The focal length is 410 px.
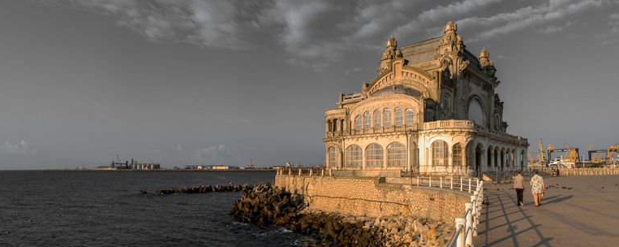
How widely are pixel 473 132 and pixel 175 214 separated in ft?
115

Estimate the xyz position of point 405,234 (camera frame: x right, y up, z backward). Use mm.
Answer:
(5586, -6435, -23434)

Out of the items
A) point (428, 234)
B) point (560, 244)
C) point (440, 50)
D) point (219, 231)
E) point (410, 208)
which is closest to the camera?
point (560, 244)

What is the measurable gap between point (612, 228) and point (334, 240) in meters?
18.3

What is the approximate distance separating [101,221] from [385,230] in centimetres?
3165

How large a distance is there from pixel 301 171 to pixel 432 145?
50.0 feet

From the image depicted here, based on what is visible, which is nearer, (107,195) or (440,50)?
(440,50)

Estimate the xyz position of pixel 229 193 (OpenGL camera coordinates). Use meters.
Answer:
(-15.01, -13.20, -77.36)

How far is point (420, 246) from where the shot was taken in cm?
2010

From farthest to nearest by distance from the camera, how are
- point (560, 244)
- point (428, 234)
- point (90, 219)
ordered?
point (90, 219) > point (428, 234) > point (560, 244)

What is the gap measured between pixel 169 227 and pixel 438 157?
28.9 meters

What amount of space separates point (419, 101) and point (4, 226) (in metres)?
44.7

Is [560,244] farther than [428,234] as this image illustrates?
No

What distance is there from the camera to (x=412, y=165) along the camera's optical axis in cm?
4616

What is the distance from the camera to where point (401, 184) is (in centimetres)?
3028

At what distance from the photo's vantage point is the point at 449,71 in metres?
52.5

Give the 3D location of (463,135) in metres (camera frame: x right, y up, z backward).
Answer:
(16.84, -1.29, -43.53)

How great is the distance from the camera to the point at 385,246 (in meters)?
23.6

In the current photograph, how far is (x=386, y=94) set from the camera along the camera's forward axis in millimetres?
51605

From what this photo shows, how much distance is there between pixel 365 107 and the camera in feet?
175

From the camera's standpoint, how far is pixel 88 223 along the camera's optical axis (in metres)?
41.6

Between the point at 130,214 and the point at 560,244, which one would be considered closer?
the point at 560,244

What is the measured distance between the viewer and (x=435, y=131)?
147ft
